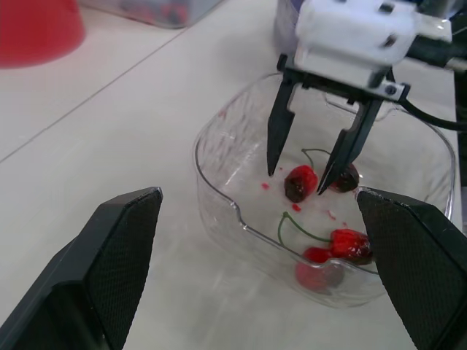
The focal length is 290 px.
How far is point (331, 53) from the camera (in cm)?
12.3
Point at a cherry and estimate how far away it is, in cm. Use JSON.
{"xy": [300, 182], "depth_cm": 23.4}
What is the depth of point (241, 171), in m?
0.261
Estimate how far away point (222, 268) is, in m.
0.203
